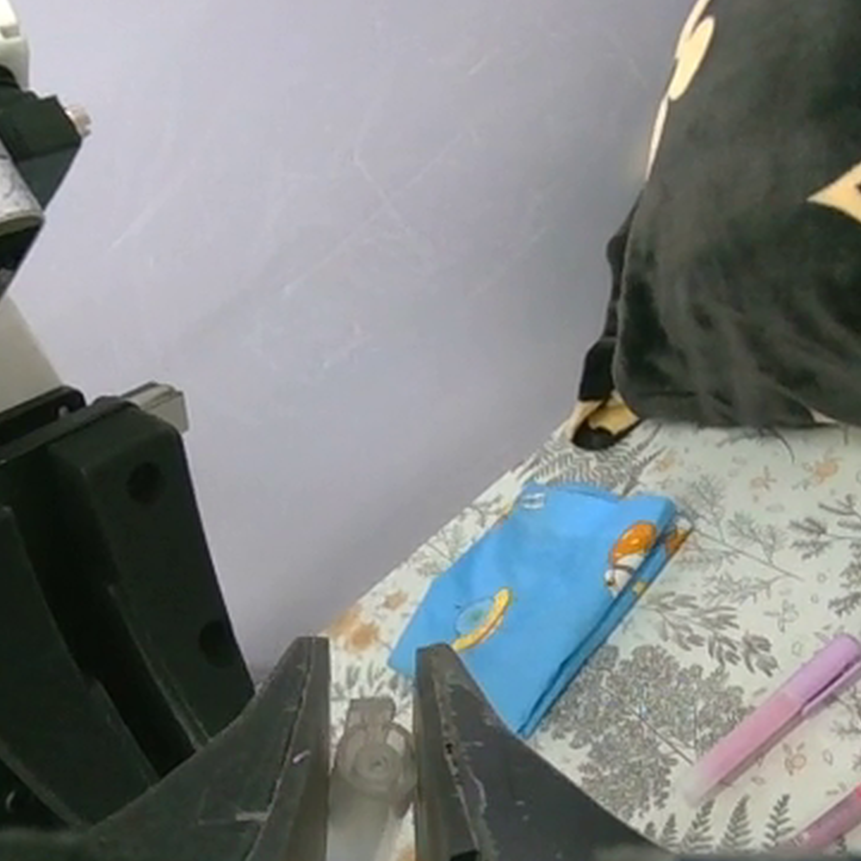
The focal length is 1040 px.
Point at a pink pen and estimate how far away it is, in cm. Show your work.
Position in the image: (835, 666)
Edge pixels: (684, 798), (860, 644)
Size in pixels = √((860 − 684)² + (798 − 644)²) = 234 px
True size ≈ 11.6 cm
Distance from the camera = focal length × true size / size in pixels = 1040 × 11.6 / 234 = 51.6 cm
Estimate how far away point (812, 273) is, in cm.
52.2
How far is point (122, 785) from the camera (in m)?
0.176
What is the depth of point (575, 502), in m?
0.714
